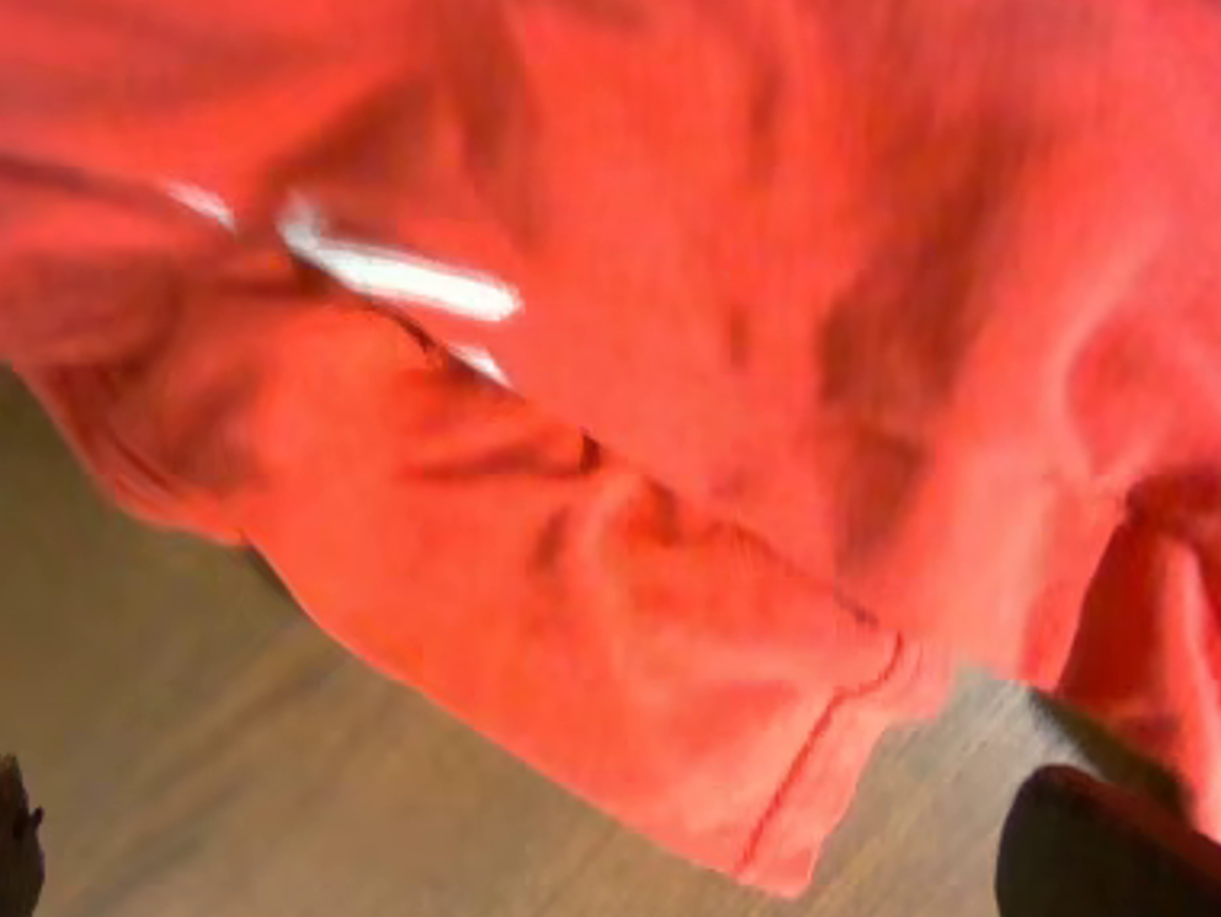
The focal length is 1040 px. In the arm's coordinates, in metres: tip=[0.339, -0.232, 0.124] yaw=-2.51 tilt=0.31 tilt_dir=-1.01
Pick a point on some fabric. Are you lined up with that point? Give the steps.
Fabric: pixel (799, 280)
Where the gripper would land: (507, 520)
Error right in the image ≈ 0.061 m
Error up in the image ≈ 0.051 m
Image right, in the arm's axes = (cos(yaw), sin(yaw)) = (cos(-2.51), sin(-2.51)) = (-0.807, -0.590)
Image up, in the arm's axes = (-sin(yaw), cos(yaw)) = (0.590, -0.807)
Move = error right × image right + error up × image up = 0.061 × (-0.807, -0.590) + 0.051 × (0.590, -0.807) = (-0.019, -0.077) m
New position = tip + move = (0.339, -0.232) + (-0.019, -0.077) = (0.320, -0.309) m
Length of the move = √((-0.019)² + (-0.077)²) = 0.079 m
Lined up (within 0.02 m)? 0.079 ≥ 0.02, so no
